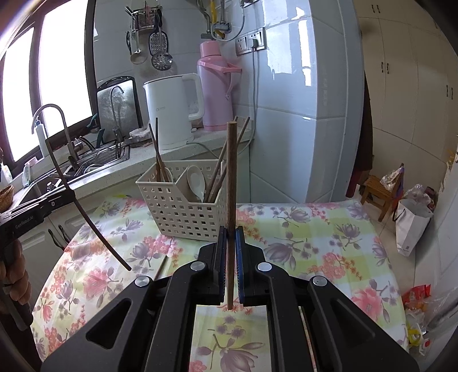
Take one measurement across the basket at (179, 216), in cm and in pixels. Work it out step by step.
Actual size ≈ 16.1 cm
Edge pixels: (180, 160), (182, 237)
Size in the image = √((182 − 180)² + (237 − 160)²) = 77 px
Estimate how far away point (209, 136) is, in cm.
65.3
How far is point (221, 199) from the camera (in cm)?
32.9
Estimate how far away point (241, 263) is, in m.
0.09
